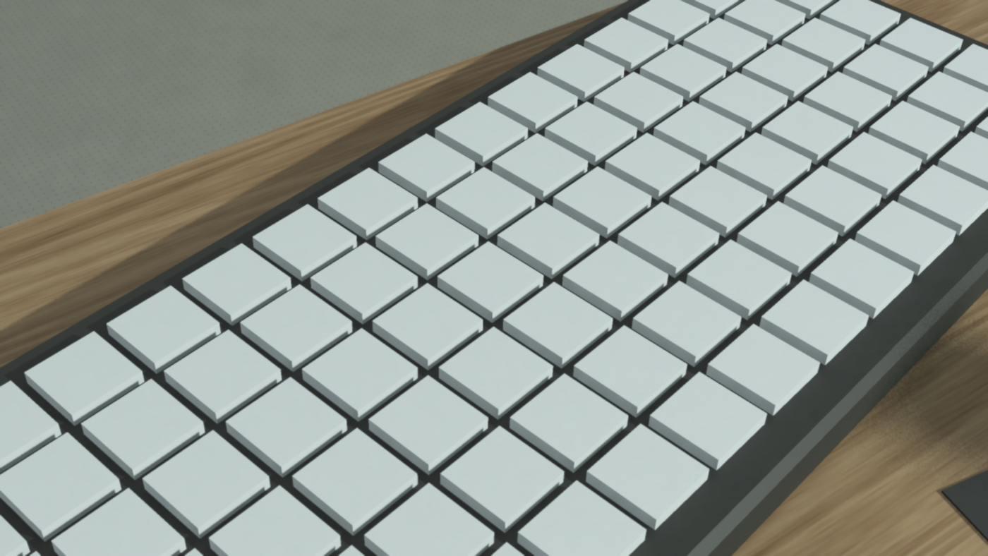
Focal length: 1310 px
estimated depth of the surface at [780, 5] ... 36.6 centimetres
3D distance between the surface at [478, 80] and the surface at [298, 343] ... 12.8 centimetres
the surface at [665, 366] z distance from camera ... 26.1 centimetres
